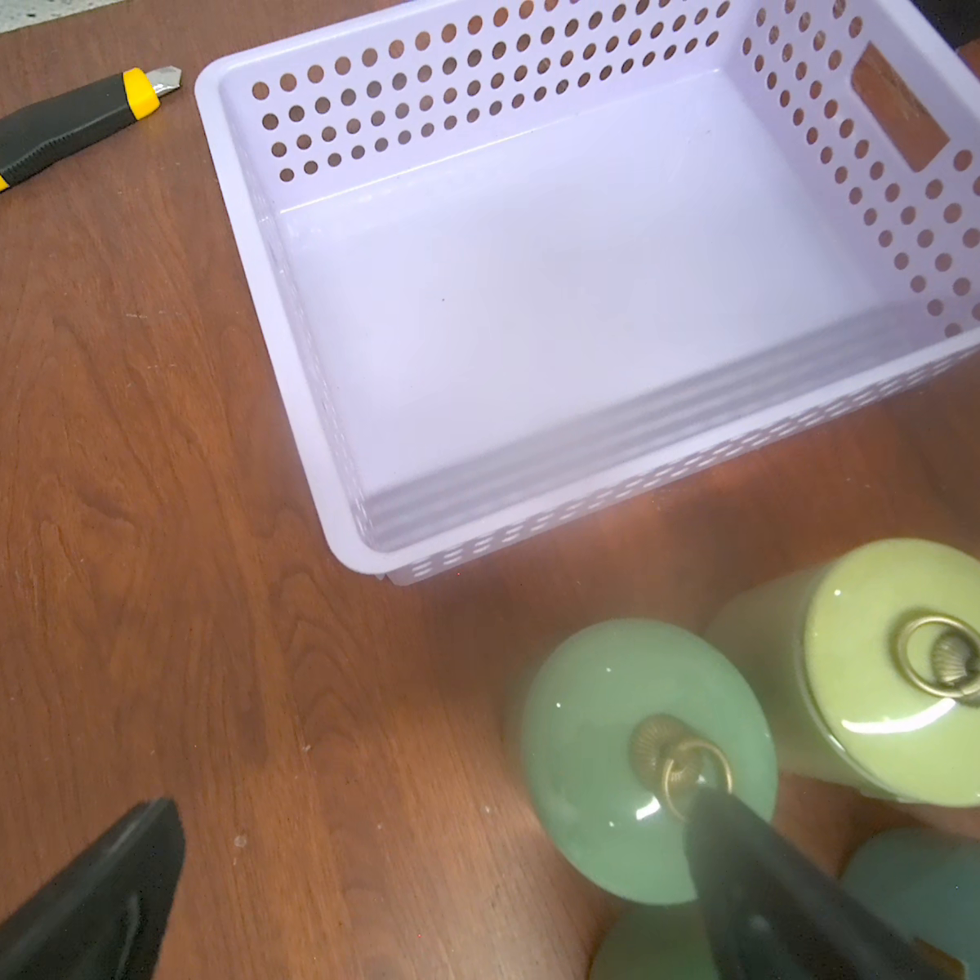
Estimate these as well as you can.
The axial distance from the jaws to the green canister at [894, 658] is 69 millimeters.
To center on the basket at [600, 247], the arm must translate right.
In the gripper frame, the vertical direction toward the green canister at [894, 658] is down.
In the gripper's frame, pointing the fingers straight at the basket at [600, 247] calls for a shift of 97 millimeters to the right and 68 millimeters up.
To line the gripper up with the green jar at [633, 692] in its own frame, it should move 60 millimeters to the right and 38 millimeters down.
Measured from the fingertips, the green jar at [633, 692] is 97 millimeters away.
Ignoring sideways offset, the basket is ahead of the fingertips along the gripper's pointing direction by 294 millimeters.
